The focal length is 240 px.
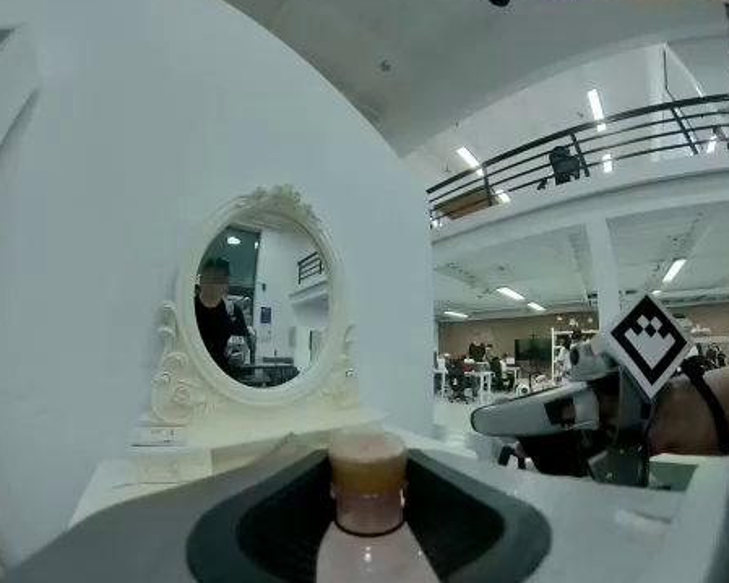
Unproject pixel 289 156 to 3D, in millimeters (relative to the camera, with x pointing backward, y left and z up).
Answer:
(-855, 272, 506)

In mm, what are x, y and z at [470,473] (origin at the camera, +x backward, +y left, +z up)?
(-61, -34, -56)

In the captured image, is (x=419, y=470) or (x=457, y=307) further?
(x=457, y=307)

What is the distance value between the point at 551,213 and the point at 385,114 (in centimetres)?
337.4

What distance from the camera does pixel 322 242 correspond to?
0.856 metres

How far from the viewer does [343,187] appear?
1.007 m

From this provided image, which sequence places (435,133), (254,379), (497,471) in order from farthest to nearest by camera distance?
1. (435,133)
2. (254,379)
3. (497,471)

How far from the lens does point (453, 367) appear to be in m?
5.521

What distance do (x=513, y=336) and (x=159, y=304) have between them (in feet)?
22.168

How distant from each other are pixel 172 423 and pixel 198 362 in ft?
0.558

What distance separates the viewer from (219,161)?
0.684 meters

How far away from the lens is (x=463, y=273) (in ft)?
14.062

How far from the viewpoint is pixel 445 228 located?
3.304 metres

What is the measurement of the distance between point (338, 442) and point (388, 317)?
38.44 inches

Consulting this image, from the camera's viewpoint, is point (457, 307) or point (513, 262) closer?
point (513, 262)

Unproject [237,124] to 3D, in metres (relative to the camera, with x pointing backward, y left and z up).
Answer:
(-0.737, 0.431, 0.596)

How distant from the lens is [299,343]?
0.779 meters

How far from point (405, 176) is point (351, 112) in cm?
44.4

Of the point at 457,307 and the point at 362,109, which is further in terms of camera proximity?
the point at 457,307

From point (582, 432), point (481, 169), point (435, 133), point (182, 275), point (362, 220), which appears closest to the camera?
point (582, 432)

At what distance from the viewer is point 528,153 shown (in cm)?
302.9

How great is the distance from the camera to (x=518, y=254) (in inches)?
127.86

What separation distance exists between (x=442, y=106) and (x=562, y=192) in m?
2.441
